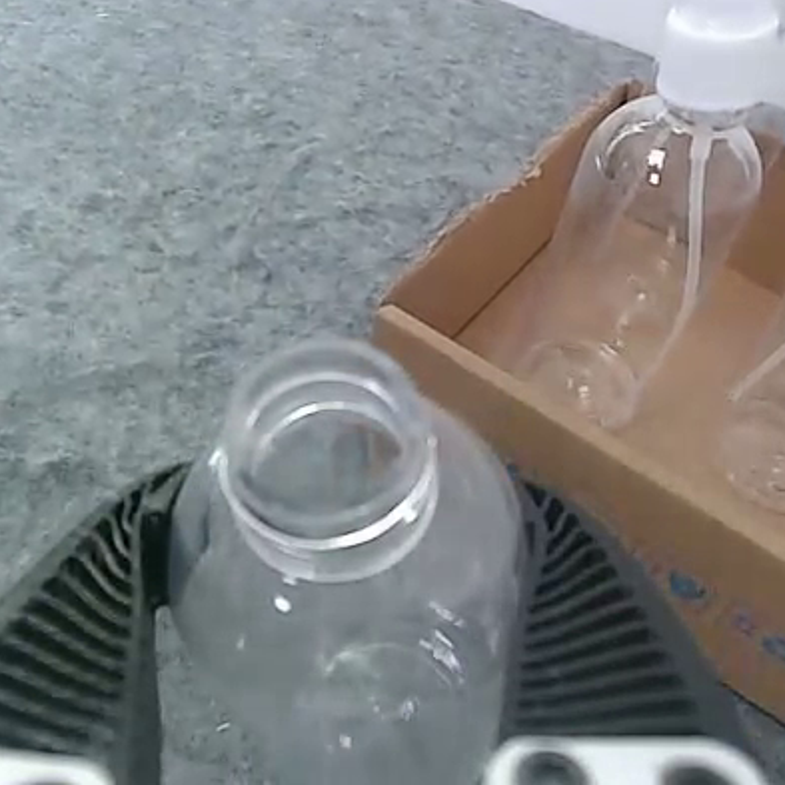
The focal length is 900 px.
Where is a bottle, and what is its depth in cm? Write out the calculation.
Pixel: (350, 546)
Endpoints: (170, 562), (522, 562)
Size in pixels = 522 − 170 = 352 px
Actual size ≈ 4.4 cm
Depth = focal length × actual size / size in pixels = 900 × 4.4 / 352 = 11.3 cm
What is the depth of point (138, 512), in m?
0.115
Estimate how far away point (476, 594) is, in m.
0.108
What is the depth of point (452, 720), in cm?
11.1
